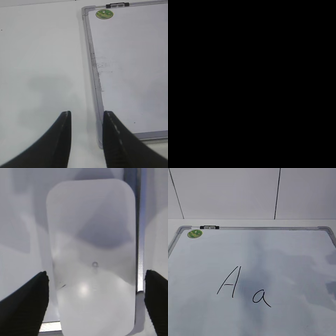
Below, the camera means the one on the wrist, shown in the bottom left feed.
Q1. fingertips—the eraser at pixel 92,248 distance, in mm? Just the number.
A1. 24

